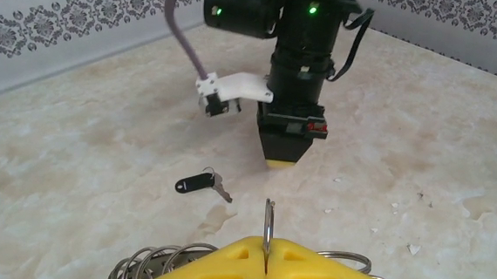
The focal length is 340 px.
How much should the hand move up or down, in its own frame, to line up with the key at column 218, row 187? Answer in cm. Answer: 17.4 centimeters down.
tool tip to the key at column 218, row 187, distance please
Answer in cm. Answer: Roughly 33.2 centimeters.
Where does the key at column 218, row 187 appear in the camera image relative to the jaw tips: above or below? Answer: Above.
